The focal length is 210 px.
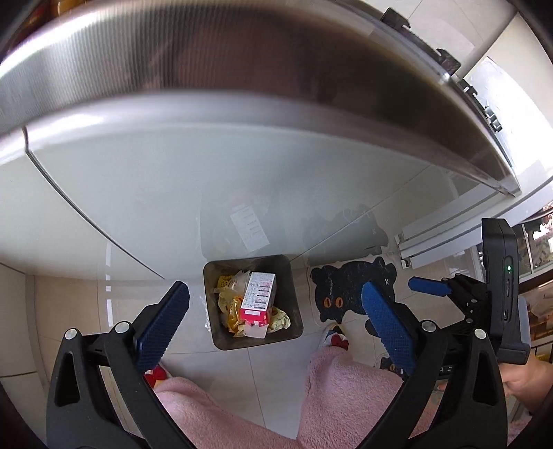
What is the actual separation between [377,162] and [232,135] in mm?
129

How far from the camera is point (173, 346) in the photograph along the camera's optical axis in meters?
0.610

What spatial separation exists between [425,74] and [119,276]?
0.757 meters

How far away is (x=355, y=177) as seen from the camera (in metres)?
0.196

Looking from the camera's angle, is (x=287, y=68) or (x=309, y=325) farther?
(x=309, y=325)

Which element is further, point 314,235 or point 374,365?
point 374,365

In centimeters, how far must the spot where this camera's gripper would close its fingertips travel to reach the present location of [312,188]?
10.8

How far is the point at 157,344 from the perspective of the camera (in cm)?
6.7

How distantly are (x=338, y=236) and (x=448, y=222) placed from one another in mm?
746

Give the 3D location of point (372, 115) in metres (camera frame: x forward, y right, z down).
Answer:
(0.090, 0.048, -0.055)

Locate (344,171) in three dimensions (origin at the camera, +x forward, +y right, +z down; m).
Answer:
(0.182, 0.061, -0.047)

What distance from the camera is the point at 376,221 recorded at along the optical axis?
1.232ft

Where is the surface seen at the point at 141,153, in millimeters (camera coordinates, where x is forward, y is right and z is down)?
(113, -88, -45)

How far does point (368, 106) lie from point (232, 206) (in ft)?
0.539

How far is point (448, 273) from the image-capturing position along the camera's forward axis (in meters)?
1.188

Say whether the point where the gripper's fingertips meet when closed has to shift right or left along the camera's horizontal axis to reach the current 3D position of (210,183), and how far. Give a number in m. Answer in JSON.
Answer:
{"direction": "left", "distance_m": 0.054}

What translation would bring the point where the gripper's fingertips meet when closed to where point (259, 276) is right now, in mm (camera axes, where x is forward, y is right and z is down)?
(362, -40, 91)

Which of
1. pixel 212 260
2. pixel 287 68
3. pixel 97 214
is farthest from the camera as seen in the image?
pixel 212 260

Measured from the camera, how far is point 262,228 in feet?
0.981

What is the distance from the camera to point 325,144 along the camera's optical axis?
14.1cm

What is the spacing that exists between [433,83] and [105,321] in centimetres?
98.4

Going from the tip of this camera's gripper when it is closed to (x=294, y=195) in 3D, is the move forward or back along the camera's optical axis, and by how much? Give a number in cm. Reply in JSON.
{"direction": "forward", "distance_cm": 8.4}

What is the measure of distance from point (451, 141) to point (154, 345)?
0.214 meters

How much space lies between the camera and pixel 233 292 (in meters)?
0.473

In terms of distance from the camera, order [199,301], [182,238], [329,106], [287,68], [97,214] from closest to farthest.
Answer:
1. [287,68]
2. [329,106]
3. [97,214]
4. [182,238]
5. [199,301]

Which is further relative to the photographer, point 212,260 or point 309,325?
point 309,325

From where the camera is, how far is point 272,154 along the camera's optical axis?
0.146 metres
